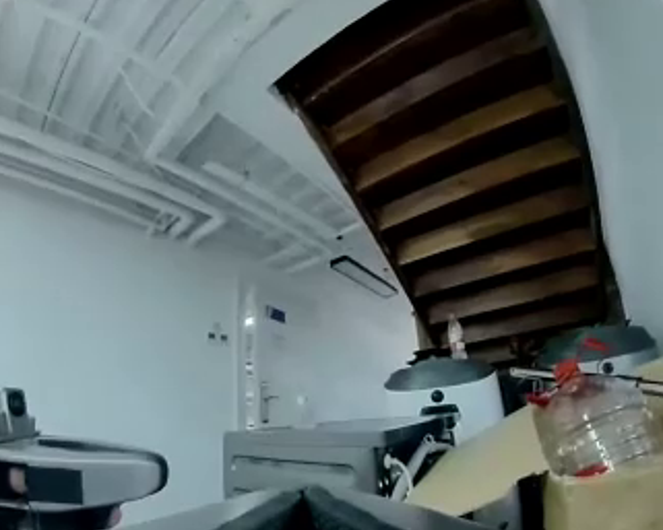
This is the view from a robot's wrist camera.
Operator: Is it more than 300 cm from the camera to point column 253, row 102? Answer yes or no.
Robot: No.
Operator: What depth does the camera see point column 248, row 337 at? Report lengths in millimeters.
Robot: 2584 mm.
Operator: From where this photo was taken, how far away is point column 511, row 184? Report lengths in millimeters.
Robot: 1595 mm.
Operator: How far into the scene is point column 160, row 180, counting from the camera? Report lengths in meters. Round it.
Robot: 1.86 m.
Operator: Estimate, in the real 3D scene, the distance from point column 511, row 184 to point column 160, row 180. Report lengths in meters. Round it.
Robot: 2.05 m.
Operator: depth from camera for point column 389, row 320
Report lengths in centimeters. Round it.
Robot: 460 cm.
